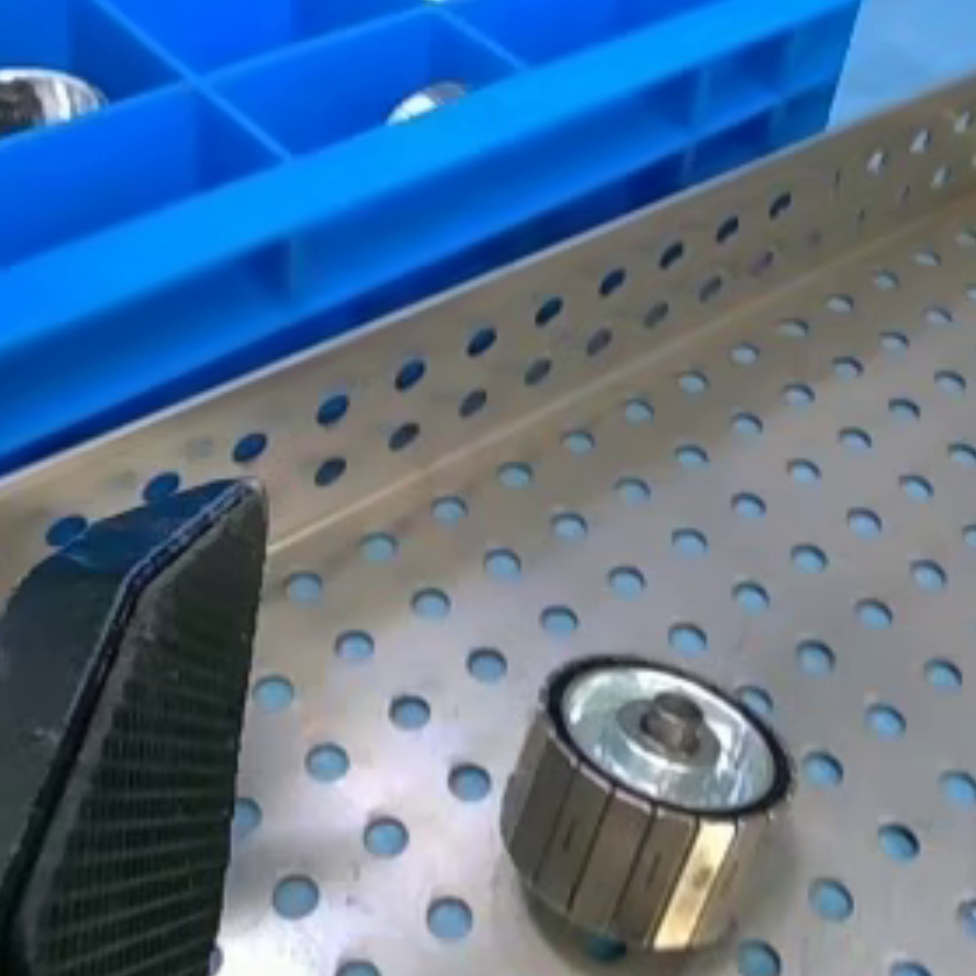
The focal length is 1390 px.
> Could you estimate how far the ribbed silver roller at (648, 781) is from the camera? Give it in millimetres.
179 millimetres
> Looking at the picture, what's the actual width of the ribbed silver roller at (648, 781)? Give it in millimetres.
32 millimetres
